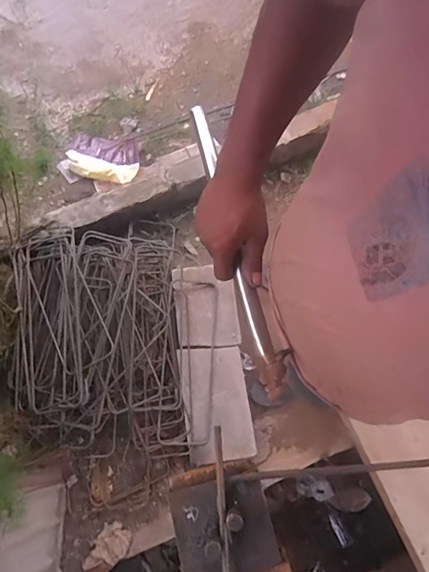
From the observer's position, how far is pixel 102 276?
1237 millimetres

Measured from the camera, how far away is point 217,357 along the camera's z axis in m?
1.26

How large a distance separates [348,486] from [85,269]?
1.42 meters

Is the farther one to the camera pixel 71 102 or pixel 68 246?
pixel 71 102

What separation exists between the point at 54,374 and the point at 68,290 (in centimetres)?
24.4

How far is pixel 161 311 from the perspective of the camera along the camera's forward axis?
1.25 meters

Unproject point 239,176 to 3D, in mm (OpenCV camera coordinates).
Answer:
(27, -120, 441)

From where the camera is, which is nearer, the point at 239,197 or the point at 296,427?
the point at 239,197

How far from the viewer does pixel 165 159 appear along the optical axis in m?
1.50

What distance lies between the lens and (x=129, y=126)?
4.886ft

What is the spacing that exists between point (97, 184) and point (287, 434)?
1.05 metres

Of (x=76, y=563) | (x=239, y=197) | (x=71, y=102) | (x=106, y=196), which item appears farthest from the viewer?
(x=71, y=102)

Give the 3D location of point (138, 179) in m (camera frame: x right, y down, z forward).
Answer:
(-0.265, -0.372, 1.402)

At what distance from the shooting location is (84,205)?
1324 millimetres

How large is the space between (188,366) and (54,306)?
0.44m

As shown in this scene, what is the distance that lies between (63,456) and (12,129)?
3.609 feet

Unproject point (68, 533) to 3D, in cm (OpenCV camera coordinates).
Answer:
(-41.1, 69.5, 113.1)

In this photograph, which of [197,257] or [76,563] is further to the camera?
[197,257]

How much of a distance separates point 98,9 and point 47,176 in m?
0.59

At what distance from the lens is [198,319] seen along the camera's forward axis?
127.0 cm

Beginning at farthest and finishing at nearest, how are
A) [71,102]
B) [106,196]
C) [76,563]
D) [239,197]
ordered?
[71,102] > [106,196] > [76,563] > [239,197]

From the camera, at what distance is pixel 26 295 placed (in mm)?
1180

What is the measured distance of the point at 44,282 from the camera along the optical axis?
119.2 cm
